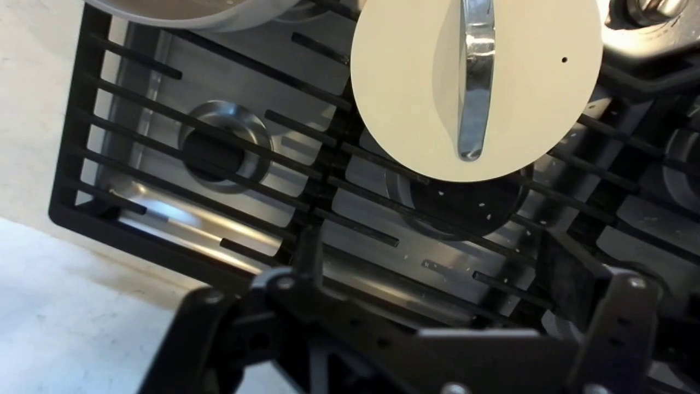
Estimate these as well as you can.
<question>I'd like the distance from the camera to point (622, 185).
[A] 0.848 m
[B] 0.388 m
[C] 1.853 m</question>
<answer>B</answer>
<question>I'd like the distance from the camera to point (377, 286).
[A] 1.378 m
[B] 0.457 m
[C] 0.794 m</question>
<answer>B</answer>
<question>I'd like the distance from the camera to point (6, 239).
[A] 0.729 m
[B] 1.861 m
[C] 0.456 m
[D] 1.165 m</question>
<answer>C</answer>
